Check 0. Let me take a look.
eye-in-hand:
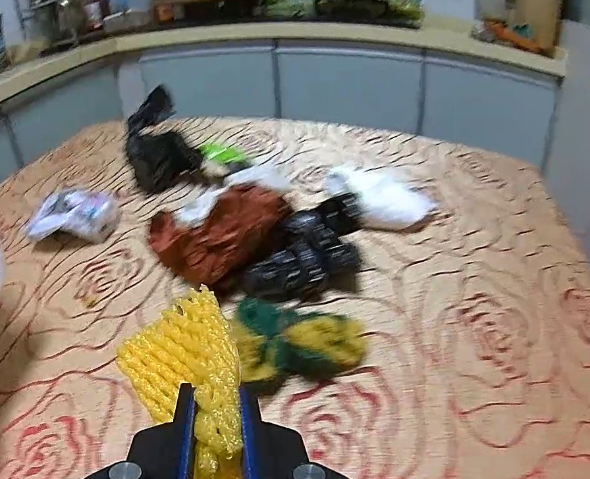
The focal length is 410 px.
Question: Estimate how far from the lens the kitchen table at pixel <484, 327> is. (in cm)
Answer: 22.7 centimeters

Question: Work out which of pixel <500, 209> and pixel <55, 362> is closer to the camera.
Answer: pixel <55, 362>

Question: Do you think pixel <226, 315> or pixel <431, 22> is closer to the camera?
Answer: pixel <226, 315>

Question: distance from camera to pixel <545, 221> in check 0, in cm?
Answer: 33.7 centimeters

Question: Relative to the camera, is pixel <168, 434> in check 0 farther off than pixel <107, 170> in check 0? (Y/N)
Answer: N

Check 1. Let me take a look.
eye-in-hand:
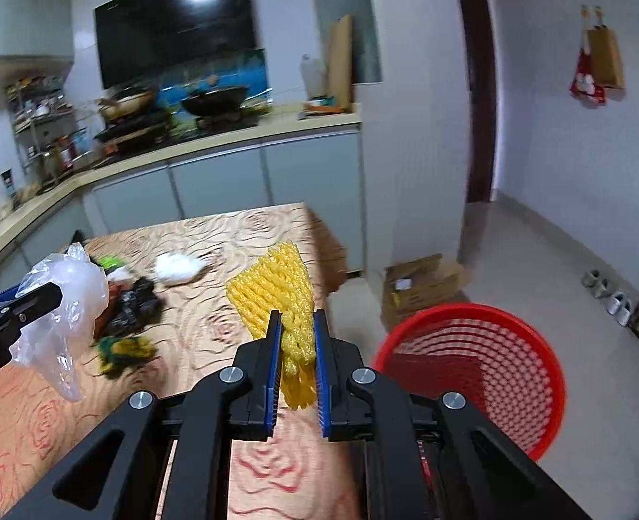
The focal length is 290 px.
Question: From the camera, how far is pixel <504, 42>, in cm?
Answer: 133.0 centimeters

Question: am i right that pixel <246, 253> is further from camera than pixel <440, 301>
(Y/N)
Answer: N

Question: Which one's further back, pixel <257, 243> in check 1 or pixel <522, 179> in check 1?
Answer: pixel <522, 179> in check 1

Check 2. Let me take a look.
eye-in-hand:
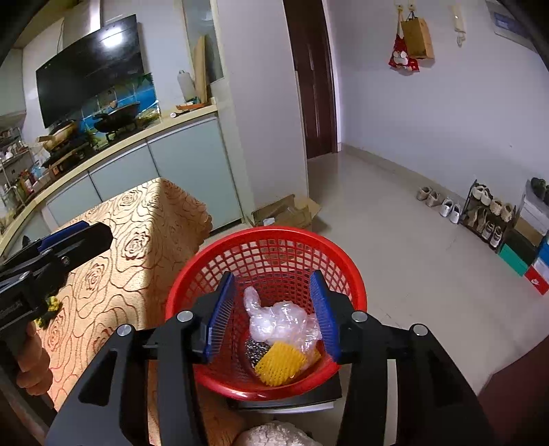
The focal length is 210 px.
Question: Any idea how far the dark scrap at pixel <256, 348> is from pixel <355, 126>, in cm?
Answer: 216.8 centimeters

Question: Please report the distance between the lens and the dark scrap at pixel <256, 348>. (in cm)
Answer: 27.3 centimeters

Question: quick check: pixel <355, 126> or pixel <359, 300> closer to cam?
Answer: pixel <359, 300>

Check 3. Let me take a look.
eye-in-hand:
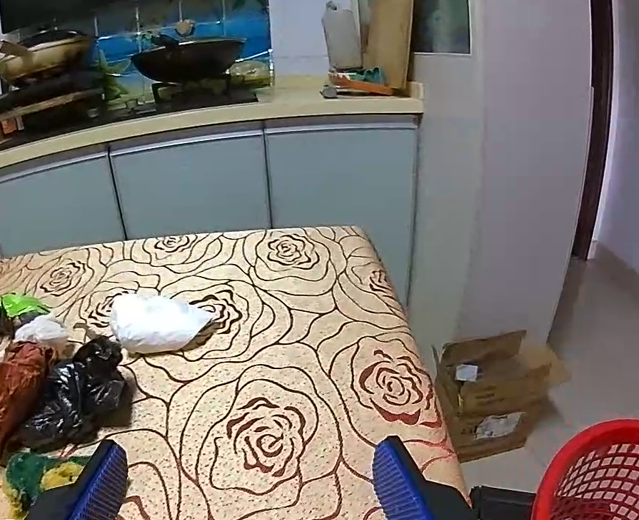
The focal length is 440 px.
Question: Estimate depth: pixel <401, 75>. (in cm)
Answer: 101.7 centimeters

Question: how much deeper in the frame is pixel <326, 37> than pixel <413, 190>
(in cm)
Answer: 28.1 centimeters

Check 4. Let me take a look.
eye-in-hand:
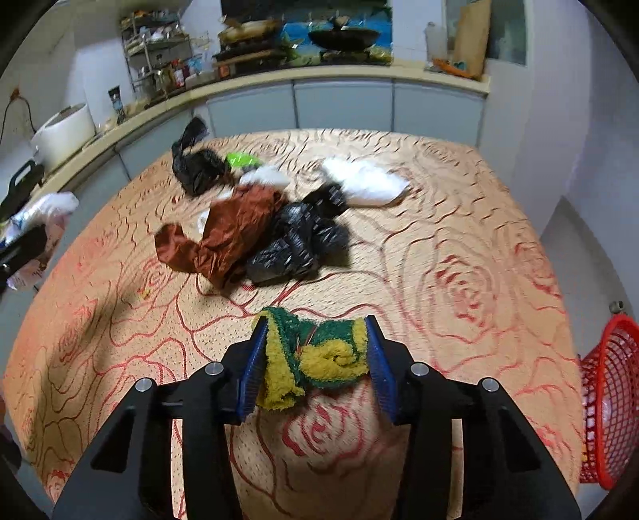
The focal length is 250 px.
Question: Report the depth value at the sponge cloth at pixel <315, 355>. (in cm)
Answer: 10.6 centimeters

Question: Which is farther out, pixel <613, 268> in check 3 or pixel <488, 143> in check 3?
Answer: pixel <613, 268> in check 3

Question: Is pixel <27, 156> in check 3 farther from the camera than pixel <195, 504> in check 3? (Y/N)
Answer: Y

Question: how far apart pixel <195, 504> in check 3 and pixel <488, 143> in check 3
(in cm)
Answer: 81.8 centimeters

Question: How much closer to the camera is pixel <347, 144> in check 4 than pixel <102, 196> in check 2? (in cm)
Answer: 49.1 centimeters

